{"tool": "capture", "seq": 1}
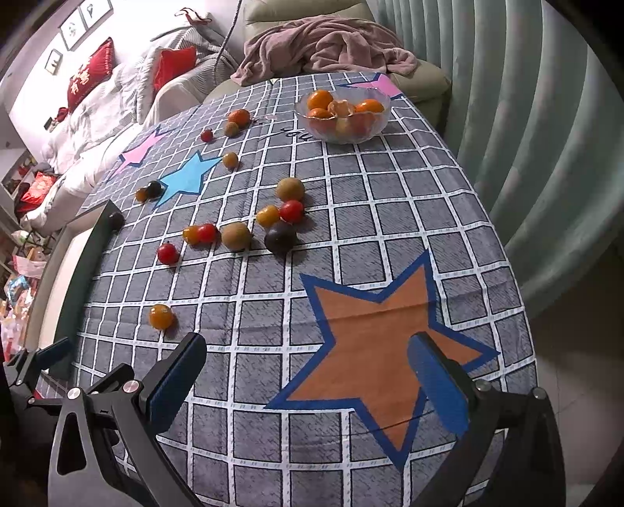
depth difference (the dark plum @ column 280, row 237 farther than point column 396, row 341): 42mm
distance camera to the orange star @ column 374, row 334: 155mm
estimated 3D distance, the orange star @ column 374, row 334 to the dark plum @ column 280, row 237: 103mm
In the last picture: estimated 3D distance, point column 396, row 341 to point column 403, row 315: 20mm
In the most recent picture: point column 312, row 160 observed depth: 264mm
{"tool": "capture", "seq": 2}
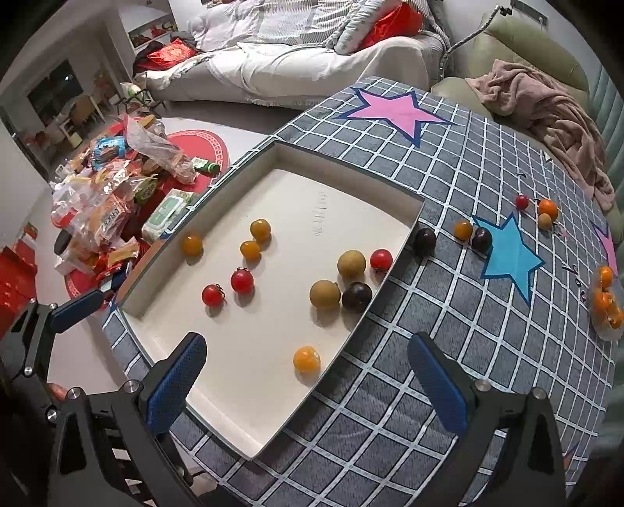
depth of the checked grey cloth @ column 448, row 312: 199mm
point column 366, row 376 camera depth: 185mm
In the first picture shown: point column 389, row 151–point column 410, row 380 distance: 248mm
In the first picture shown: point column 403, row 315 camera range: 157mm
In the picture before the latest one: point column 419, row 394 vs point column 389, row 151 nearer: point column 419, row 394
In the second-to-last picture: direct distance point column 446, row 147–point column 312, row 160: 179mm
